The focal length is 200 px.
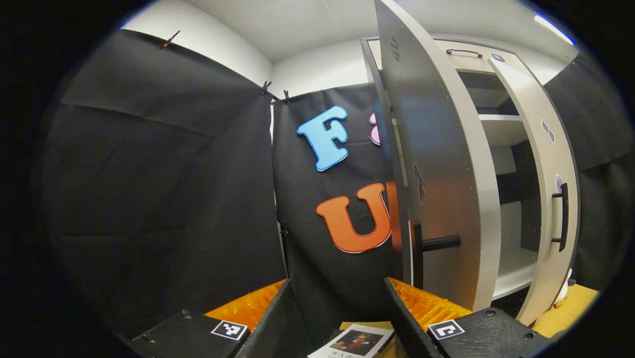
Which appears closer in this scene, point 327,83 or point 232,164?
point 232,164

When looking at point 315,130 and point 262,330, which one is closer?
point 262,330

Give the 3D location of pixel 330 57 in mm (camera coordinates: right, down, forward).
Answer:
(69, -1121, 1331)

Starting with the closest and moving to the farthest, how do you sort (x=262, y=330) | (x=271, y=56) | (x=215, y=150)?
(x=262, y=330) → (x=215, y=150) → (x=271, y=56)

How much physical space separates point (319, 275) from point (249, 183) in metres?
0.562

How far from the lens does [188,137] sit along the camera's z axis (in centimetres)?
54.8

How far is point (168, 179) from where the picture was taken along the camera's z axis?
47.7 centimetres

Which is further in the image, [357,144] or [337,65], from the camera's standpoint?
[337,65]

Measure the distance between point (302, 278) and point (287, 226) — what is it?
0.300 m

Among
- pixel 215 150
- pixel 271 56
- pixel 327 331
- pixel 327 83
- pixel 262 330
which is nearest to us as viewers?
pixel 262 330

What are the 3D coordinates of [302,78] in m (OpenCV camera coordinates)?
(-0.134, -0.884, 1.367)

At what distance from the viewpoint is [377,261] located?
2.489 ft

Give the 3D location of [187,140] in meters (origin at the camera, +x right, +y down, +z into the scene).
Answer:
(-0.430, -0.148, 0.545)

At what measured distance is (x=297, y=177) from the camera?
925 mm

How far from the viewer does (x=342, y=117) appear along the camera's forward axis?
3.019ft

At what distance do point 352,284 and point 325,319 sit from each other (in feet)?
0.962

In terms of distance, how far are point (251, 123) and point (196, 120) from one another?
0.934 ft

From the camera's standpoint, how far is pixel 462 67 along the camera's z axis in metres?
0.300

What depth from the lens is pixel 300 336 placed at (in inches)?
28.32

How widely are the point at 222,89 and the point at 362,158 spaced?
27.40 inches

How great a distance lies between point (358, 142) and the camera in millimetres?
887

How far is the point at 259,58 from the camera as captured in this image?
137.9 centimetres

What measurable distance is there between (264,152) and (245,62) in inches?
39.52
